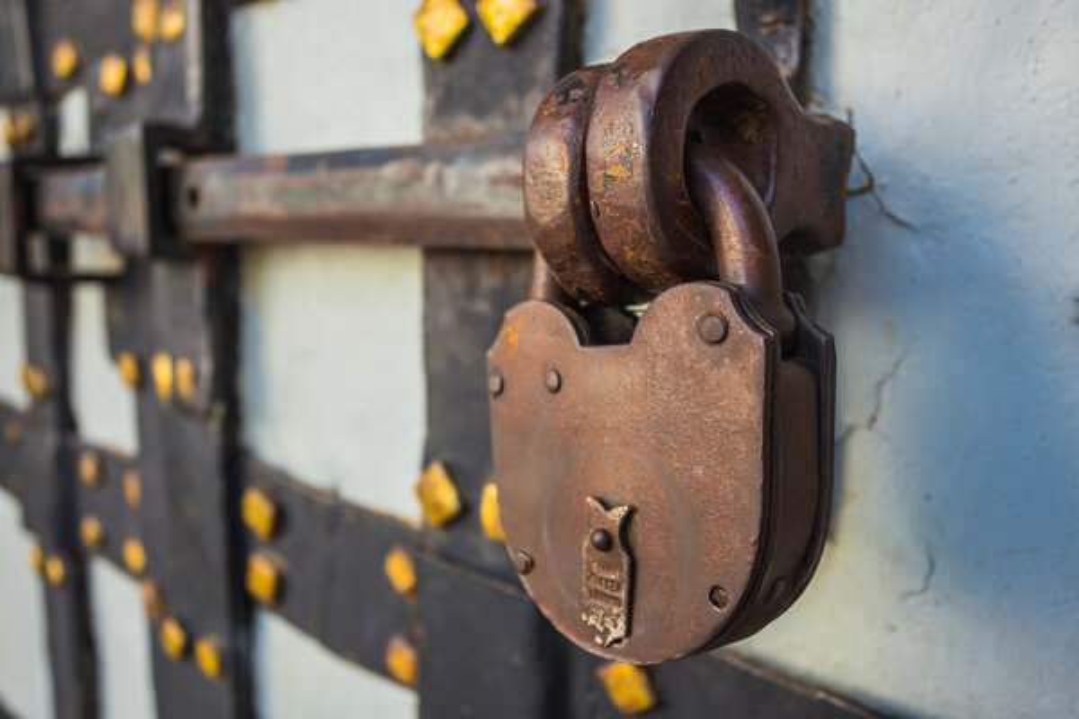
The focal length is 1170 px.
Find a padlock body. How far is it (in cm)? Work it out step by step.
Pixel: (657, 473)
Opposite edges: (570, 311), (707, 646)
Size in the image = sqrt((707 - 570)**2 + (646 - 311)**2) = 362 px
Physical size ~ 9.9 cm
Depth = focal length * physical size / size in the image = 1170 * 9.9 / 362 = 32.0 cm
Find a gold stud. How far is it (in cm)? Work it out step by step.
Pixel: (437, 495)
Opposite edges: (432, 462), (441, 525)
Size in the image = sqrt((441 - 432)**2 + (525 - 462)**2) = 64 px
Physical size ~ 2.8 cm
Depth = focal length * physical size / size in the image = 1170 * 2.8 / 64 = 51.2 cm
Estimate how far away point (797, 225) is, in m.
0.35
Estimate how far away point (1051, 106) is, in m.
0.34
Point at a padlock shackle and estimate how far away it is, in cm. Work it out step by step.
Pixel: (740, 234)
Opposite edges: (696, 144), (788, 347)
Size in the image = sqrt((788 - 696)**2 + (347 - 144)**2) = 223 px
Physical size ~ 5.9 cm
Depth = focal length * physical size / size in the image = 1170 * 5.9 / 223 = 31.0 cm
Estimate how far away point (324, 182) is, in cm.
50.4
